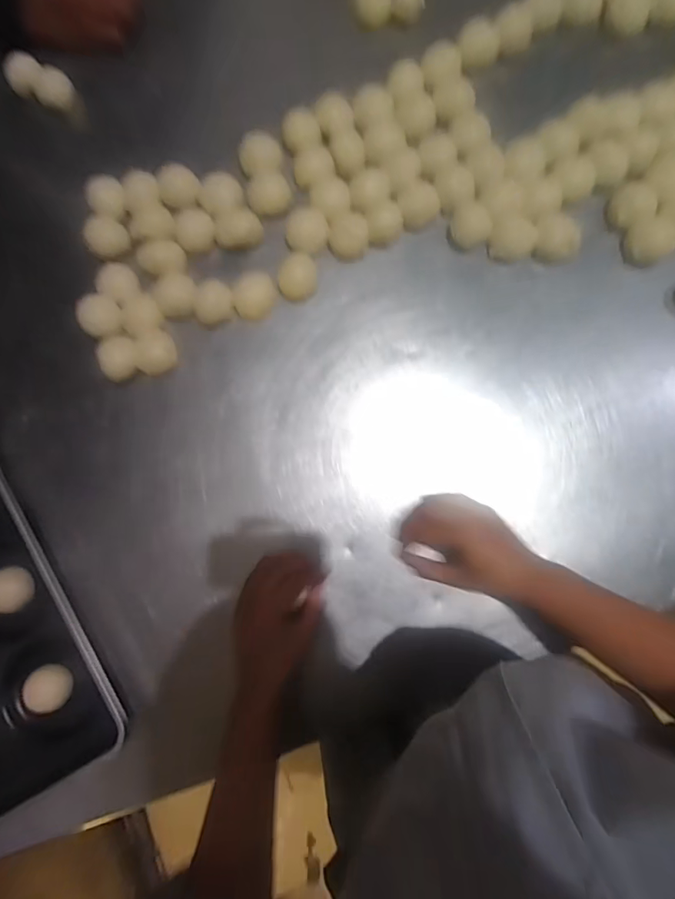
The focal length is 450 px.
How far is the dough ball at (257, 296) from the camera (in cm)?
50.4
